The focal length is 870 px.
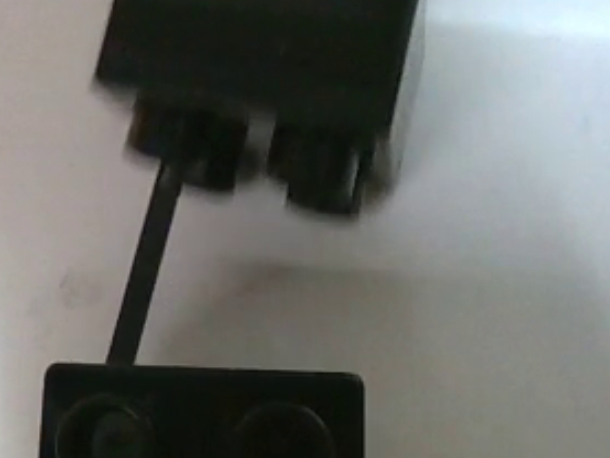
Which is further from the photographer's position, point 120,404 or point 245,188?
point 245,188

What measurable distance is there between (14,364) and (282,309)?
3.8 centimetres

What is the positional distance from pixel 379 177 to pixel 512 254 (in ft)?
0.067

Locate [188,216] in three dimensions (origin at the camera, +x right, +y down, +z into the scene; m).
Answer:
(-0.016, -0.002, 0.117)

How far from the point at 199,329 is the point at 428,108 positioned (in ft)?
0.136

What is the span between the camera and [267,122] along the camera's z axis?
0.293 feet

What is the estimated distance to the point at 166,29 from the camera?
0.089 metres

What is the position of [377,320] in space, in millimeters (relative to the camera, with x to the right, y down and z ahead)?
(9, 11, 112)

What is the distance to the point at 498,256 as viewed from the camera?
11.2 centimetres

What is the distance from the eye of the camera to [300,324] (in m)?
0.113

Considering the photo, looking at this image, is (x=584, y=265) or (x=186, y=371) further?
(x=584, y=265)

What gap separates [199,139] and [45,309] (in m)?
0.039

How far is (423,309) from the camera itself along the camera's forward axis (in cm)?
11.2

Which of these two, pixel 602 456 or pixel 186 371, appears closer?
pixel 186 371

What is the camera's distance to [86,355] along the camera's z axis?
114mm

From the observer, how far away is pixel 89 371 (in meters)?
0.082

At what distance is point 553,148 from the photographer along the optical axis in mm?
114

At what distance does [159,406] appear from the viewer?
3.18 inches

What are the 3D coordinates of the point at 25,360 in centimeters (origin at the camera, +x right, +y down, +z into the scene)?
(-3.8, 1.8, 11.5)

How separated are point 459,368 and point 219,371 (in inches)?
1.52

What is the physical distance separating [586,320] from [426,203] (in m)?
0.023
